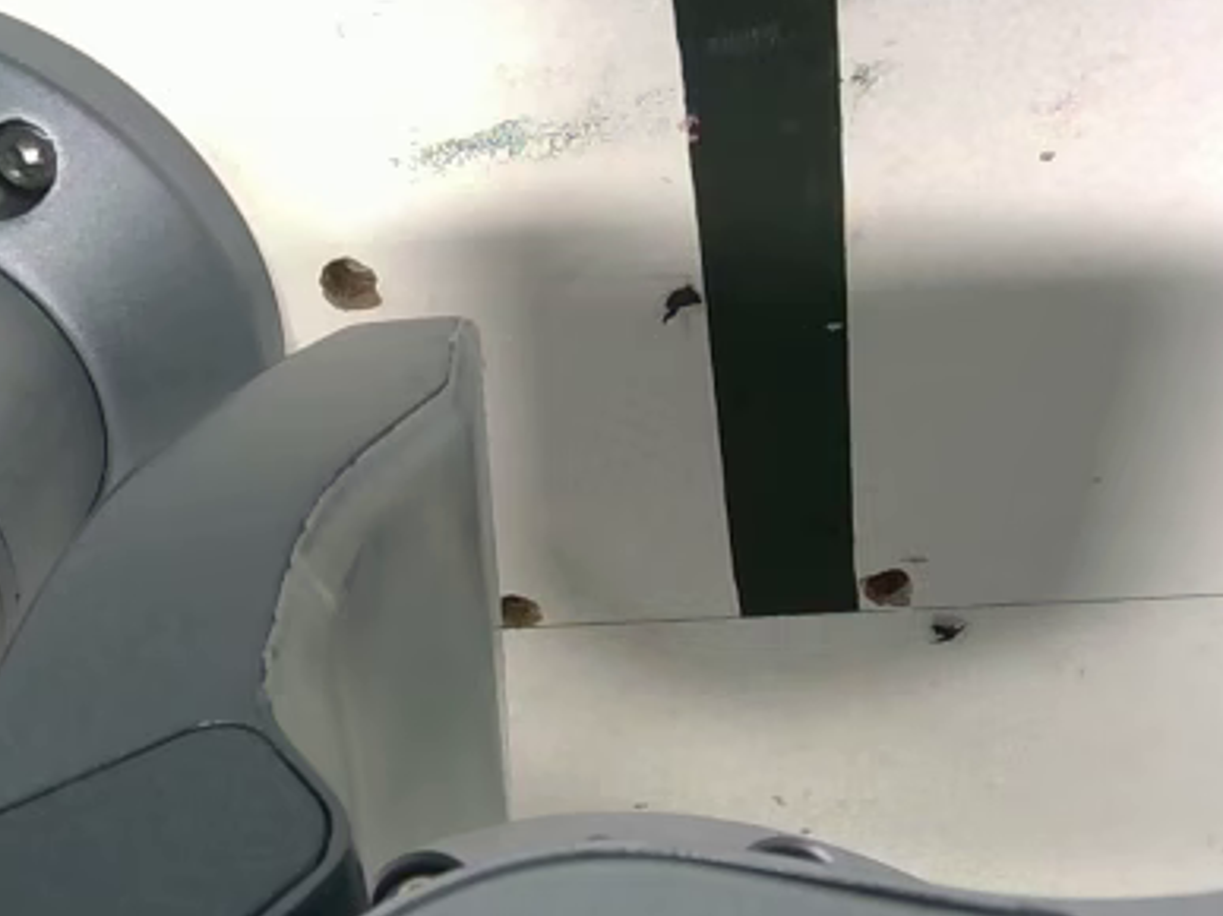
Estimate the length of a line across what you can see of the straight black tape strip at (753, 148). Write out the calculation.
Real size: about 2.0 cm
Edge pixels: (688, 151), (843, 144)
Size in pixels = sqrt((843 - 688)^2 + (151 - 144)^2) = 155 px
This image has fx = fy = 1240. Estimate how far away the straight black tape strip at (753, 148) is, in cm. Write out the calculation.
Distance = focal length * real size / size in pixels = 1240 * 2.0 / 155 = 16.0 cm
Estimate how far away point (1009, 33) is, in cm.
15.4
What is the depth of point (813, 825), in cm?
24.9
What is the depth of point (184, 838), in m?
0.068
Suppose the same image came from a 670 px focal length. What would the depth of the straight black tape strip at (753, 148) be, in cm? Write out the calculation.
Distance = focal length * real size / size in pixels = 670 * 2.0 / 155 = 8.6 cm
